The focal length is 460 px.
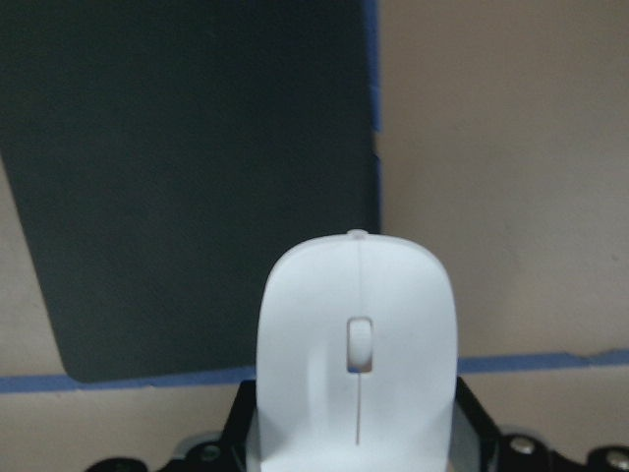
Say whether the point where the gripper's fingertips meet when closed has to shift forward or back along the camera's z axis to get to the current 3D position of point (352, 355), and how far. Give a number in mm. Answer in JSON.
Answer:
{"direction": "back", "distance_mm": 26}

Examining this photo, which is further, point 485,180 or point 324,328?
point 485,180

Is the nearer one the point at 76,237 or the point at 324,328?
the point at 324,328

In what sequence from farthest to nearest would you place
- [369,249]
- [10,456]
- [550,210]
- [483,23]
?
1. [10,456]
2. [550,210]
3. [483,23]
4. [369,249]

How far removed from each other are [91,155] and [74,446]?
158mm

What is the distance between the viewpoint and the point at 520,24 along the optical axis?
0.194 metres

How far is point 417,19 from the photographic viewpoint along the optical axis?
0.192 metres

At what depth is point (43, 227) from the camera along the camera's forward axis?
208 mm

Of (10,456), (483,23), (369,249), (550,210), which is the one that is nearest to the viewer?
(369,249)

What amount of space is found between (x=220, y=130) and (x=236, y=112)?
10mm

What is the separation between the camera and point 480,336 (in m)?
0.236

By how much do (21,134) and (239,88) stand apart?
0.097 m

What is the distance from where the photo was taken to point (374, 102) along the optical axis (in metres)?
0.200

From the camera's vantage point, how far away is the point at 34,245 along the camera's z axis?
210mm

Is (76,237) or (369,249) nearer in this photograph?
(369,249)

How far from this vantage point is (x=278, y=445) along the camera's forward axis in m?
0.137

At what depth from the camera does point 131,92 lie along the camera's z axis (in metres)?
0.192

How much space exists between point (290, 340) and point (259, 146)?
0.099 metres

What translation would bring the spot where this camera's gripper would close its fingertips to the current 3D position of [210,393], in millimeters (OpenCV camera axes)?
(-67, 24, 77)

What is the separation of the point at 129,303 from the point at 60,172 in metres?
0.067

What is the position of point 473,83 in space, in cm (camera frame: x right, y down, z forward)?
(6.9, -6.8, 20.0)

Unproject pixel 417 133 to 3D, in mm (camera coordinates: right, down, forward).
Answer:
(46, -47, 205)

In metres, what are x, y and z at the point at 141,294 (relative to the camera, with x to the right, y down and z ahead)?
(-0.084, 0.027, 0.218)

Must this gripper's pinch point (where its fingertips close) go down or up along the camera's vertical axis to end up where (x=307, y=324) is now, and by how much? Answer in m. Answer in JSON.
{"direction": "up", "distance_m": 0.032}

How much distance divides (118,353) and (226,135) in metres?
0.122

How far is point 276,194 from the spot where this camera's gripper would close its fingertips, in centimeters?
9.5

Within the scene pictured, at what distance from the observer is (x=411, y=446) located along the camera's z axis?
138mm
